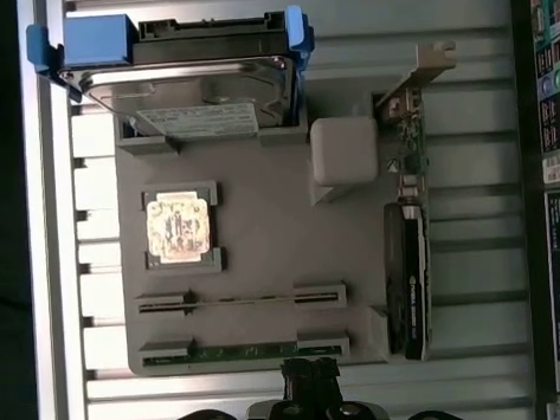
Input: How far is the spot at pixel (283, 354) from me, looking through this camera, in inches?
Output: 12.8 in
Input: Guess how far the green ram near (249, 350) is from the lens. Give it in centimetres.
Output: 32.8 cm
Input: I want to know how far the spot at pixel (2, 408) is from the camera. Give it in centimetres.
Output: 118.2 cm
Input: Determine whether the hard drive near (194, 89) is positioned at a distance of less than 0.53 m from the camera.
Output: yes
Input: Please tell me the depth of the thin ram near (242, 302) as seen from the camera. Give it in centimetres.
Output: 31.0 cm
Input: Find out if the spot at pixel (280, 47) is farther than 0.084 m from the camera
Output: yes
